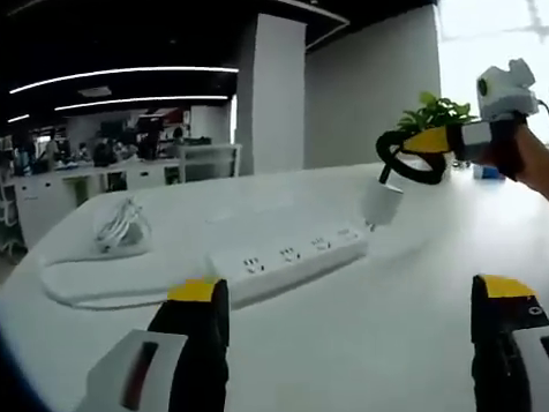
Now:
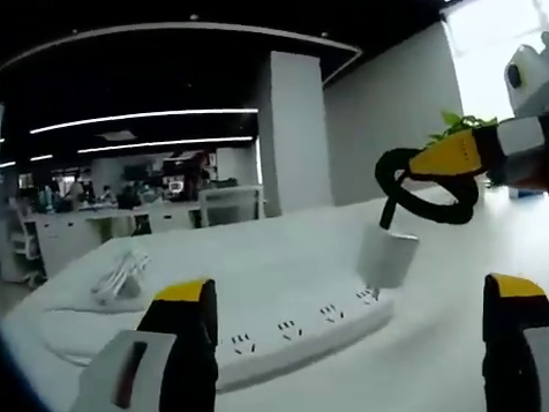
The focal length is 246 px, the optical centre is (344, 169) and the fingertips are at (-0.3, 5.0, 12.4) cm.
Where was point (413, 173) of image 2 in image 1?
[405, 149]
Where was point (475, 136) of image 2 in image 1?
[447, 130]
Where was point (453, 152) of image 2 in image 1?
[432, 138]
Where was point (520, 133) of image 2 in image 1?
[477, 131]
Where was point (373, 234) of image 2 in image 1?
[374, 187]
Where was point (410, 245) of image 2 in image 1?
[397, 195]
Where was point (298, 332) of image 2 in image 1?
[296, 256]
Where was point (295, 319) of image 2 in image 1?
[294, 246]
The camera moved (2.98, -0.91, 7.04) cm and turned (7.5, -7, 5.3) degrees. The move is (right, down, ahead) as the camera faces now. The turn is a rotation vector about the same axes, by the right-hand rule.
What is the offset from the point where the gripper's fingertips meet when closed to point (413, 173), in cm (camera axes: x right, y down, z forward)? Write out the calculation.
Same point in image 1: (405, 149)
Lens distortion: too large to triangulate
Depth by eye ≈ 17.0 cm
Right of the camera = (x - centre x) × depth / focal length = (413 - 344) × 17.0 / 246 = 4.8 cm
Down from the camera = (y - centre y) × depth / focal length = (173 - 169) × 17.0 / 246 = 0.3 cm
Offset = (right, down, depth) - fingertips = (4.8, 0.3, 17.0) - (-0.3, 5.0, 12.4) = (5.1, -4.7, 4.6) cm
If I closed now, would that point be between the fingertips? no
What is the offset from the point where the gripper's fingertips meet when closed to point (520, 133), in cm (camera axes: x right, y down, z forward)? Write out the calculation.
Same point in image 1: (477, 131)
Lens distortion: too large to triangulate
Depth by eye ≈ 13.2 cm
Right of the camera ≈ 11.8 cm
Down from the camera ≈ -2.4 cm
Offset = (right, down, depth) - fingertips = (11.8, -2.4, 13.2) - (-0.3, 5.0, 12.4) = (12.1, -7.4, 0.8) cm
If I closed now, would that point be between the fingertips? no
